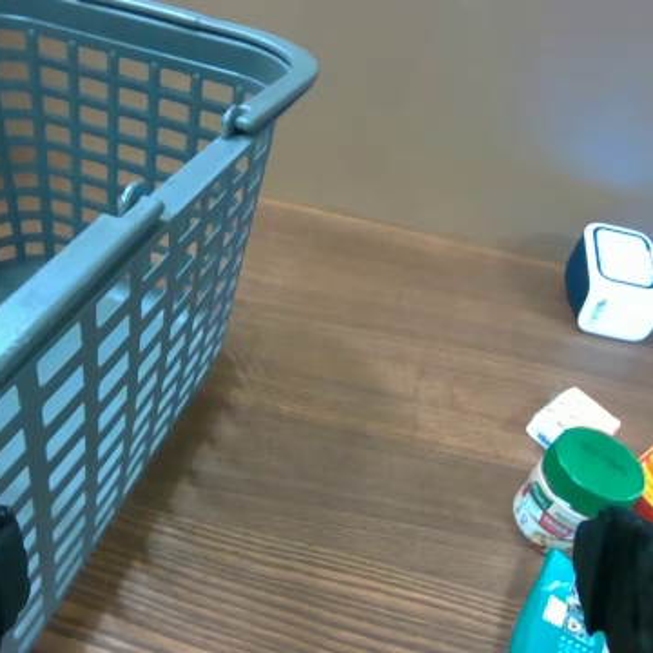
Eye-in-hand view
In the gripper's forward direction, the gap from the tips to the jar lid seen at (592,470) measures 26 centimeters.
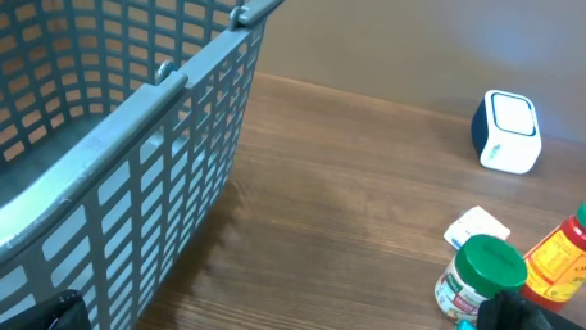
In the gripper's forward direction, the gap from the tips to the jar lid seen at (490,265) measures 26 centimeters.
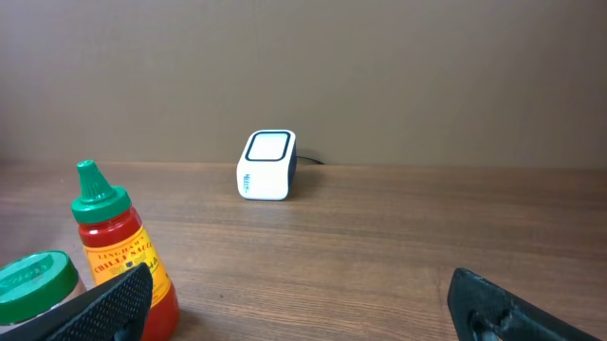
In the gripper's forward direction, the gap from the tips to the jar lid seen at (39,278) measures 13 centimeters.
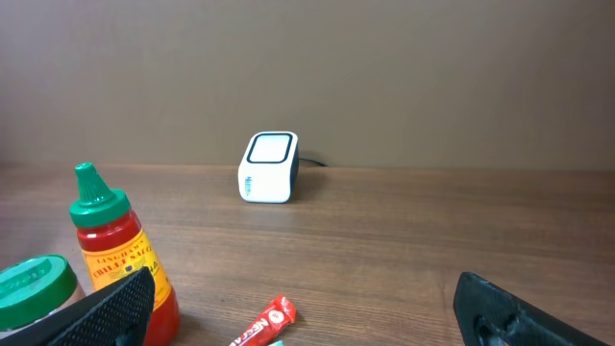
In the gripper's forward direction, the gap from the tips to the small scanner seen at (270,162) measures 41 centimeters.
